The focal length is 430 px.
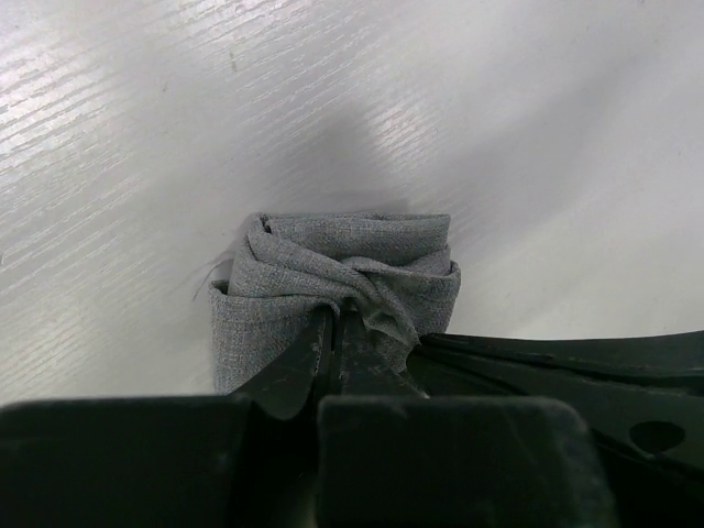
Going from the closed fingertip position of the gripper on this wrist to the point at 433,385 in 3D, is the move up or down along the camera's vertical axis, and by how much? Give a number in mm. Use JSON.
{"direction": "down", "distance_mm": 19}

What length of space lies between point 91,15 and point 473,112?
0.125 meters

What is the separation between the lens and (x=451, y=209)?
0.176 meters

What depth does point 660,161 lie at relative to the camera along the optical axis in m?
0.216

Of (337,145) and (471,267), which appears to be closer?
(337,145)

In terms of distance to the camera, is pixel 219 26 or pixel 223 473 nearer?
pixel 223 473

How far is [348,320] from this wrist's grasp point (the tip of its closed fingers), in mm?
21

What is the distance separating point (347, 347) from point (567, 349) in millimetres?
56

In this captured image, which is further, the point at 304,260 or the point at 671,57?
the point at 671,57

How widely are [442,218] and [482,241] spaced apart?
0.041 m

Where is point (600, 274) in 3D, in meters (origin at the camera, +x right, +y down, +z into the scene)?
(0.133, 0.002, 0.232)

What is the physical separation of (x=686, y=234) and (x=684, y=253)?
0.013 meters

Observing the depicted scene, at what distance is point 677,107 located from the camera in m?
0.206

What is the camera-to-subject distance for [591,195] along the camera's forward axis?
0.205 m

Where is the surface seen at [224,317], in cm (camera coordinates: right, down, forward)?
(-4.3, 1.6, 14.2)

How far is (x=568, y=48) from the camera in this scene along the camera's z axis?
169 mm

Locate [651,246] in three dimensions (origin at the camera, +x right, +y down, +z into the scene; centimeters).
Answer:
(16.8, -1.3, 24.1)

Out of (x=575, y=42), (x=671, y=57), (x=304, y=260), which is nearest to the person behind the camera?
(x=304, y=260)

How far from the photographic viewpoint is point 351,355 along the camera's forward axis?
99 millimetres

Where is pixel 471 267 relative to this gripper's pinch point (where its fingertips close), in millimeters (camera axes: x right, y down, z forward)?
(58, -17, 43)

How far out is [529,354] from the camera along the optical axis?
0.113 m

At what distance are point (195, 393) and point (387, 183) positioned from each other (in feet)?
0.352

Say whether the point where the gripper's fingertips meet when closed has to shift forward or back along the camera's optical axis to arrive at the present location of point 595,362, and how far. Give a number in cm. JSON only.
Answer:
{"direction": "back", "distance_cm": 4.9}

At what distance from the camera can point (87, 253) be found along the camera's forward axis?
0.129 meters

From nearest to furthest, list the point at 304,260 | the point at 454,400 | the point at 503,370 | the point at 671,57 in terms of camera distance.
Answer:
the point at 454,400 < the point at 503,370 < the point at 304,260 < the point at 671,57

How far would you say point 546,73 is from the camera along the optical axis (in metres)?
0.169
